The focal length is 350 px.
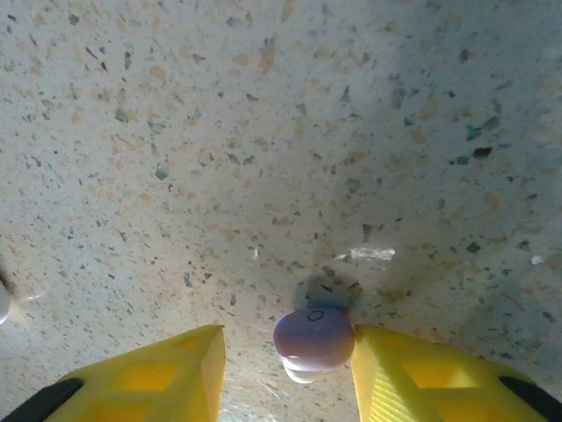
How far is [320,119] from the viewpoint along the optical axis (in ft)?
0.227

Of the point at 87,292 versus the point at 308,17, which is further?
the point at 87,292

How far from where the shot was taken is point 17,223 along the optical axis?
0.130 meters

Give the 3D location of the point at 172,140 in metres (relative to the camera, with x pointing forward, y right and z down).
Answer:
(0.085, -0.027, -0.018)

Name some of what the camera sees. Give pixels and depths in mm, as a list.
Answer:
- purple earbud [313, 338]: 83 mm

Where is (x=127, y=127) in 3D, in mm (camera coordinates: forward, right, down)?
(88, -40, -23)

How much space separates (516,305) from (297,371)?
0.182 feet

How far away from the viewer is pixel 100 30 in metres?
0.078

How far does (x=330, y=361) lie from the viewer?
8.3 centimetres

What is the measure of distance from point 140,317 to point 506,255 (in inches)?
4.73

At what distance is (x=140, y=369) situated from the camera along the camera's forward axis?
7.1 centimetres

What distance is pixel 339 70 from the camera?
64mm

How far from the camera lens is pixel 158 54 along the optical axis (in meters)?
0.075

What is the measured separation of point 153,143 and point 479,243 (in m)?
0.079

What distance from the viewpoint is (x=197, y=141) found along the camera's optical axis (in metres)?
0.082

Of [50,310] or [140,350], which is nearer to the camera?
[140,350]

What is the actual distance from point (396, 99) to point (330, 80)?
0.50 inches

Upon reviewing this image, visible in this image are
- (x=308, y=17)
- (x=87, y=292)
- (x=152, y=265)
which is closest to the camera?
(x=308, y=17)
